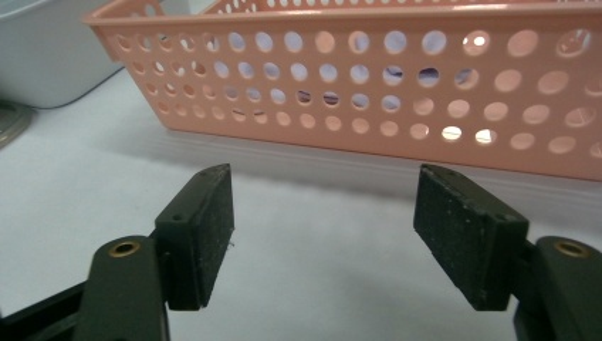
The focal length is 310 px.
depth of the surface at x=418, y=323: 114 mm
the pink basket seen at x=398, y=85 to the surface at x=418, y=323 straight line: 98 mm
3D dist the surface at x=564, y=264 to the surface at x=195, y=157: 189 mm
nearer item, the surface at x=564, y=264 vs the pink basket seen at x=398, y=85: The surface at x=564, y=264
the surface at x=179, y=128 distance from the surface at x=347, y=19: 147 mm
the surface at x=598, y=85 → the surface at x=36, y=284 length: 261 mm
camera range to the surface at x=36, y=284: 154 mm
